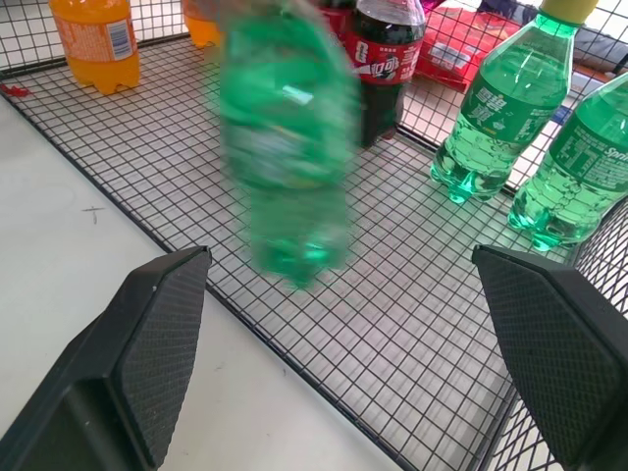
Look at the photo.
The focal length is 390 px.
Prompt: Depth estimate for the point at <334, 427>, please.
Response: 8.0 in or so.

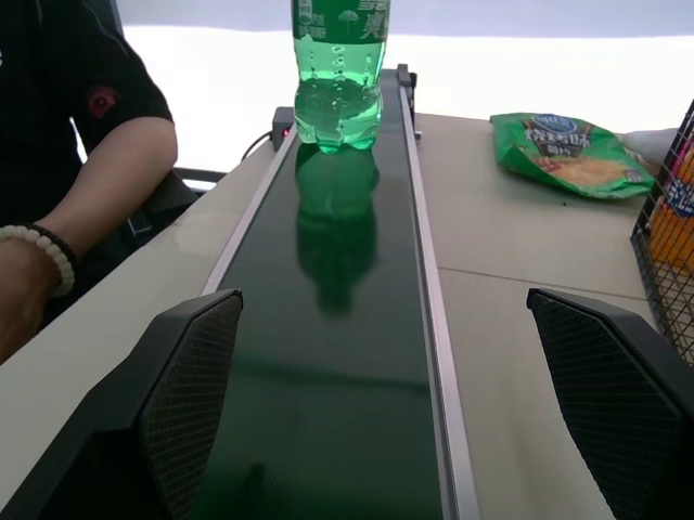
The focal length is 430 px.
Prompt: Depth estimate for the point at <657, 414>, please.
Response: 2.4 in or so.

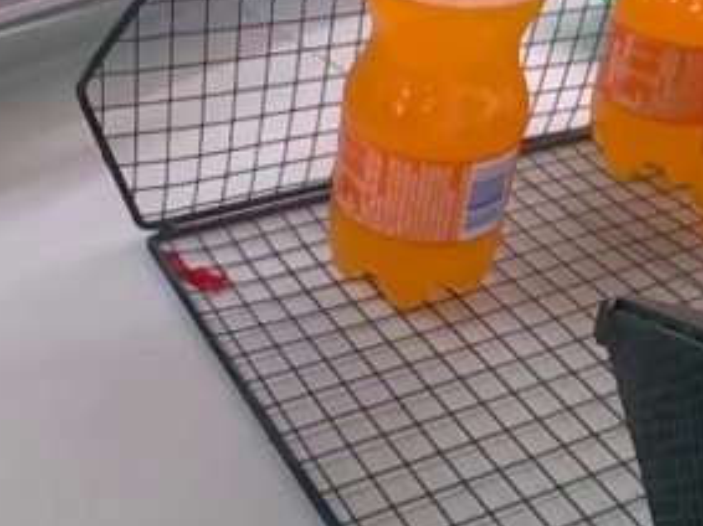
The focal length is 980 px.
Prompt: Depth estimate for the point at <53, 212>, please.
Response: 15.4 in or so.

